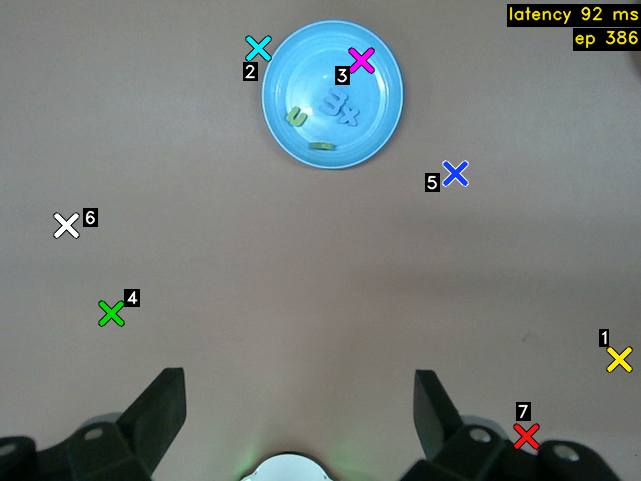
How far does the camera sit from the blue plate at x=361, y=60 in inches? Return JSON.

{"value_in": 21.6}

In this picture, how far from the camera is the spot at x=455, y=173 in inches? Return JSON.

{"value_in": 23.1}

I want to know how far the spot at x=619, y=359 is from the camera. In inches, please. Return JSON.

{"value_in": 25.3}

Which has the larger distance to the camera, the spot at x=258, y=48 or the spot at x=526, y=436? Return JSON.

{"value": "spot at x=526, y=436"}

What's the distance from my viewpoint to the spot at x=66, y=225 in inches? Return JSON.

{"value_in": 24.6}

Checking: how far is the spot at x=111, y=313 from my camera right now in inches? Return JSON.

{"value_in": 25.8}

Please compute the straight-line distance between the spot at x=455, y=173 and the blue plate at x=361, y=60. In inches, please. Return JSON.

{"value_in": 8.5}

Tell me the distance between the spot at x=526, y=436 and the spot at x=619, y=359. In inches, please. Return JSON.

{"value_in": 8.0}

